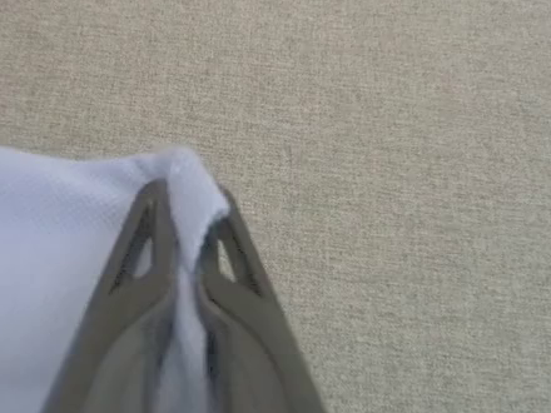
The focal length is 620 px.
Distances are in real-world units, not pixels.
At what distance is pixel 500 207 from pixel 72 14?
0.180 meters

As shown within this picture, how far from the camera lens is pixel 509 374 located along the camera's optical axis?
218mm

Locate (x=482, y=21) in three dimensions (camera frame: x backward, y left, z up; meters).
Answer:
(-0.279, -0.088, 0.079)

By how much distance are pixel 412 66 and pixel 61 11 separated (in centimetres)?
14.5

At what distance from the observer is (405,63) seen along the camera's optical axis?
0.261 meters

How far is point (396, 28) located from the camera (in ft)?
0.880

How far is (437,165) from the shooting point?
9.56 inches

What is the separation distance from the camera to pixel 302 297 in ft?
0.696

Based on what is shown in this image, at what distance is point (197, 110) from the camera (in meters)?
0.233

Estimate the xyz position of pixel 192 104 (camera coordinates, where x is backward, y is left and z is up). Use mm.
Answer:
(-234, 31, 39)

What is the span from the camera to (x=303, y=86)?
0.247m

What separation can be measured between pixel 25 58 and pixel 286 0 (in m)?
0.113

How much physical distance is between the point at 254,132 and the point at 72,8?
0.094 meters

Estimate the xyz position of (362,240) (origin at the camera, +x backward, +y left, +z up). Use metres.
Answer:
(-0.225, -0.029, -0.011)

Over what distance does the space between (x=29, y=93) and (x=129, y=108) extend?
39 millimetres

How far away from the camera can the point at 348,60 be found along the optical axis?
10.10 inches

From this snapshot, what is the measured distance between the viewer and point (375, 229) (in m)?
0.227
